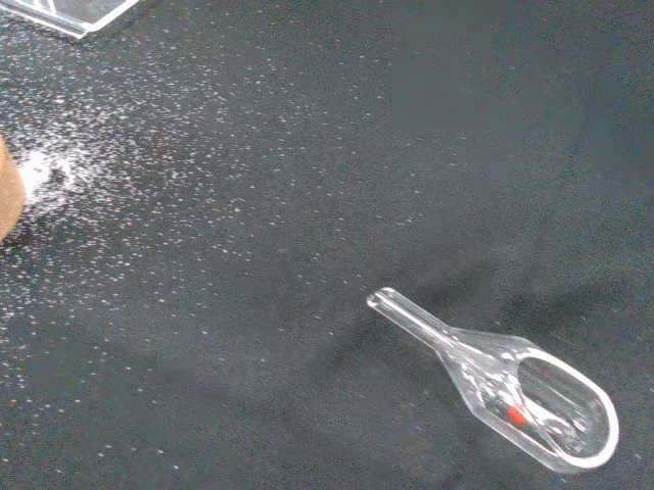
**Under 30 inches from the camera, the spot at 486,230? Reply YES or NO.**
YES.

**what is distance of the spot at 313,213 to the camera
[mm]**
Maybe 341 millimeters.

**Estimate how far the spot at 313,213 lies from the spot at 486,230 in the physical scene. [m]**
Estimated: 0.094 meters.

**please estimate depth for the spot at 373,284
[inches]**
Its depth is about 12.3 inches.

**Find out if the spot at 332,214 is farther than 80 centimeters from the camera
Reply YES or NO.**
NO.

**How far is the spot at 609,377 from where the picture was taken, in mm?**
I'd say 284 millimeters.

